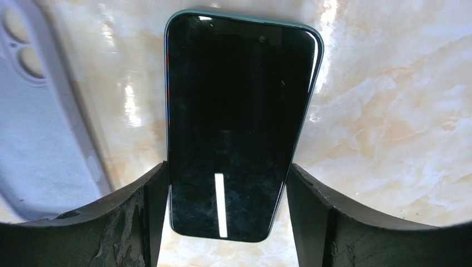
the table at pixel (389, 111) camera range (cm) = 13.3
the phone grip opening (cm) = 7.1
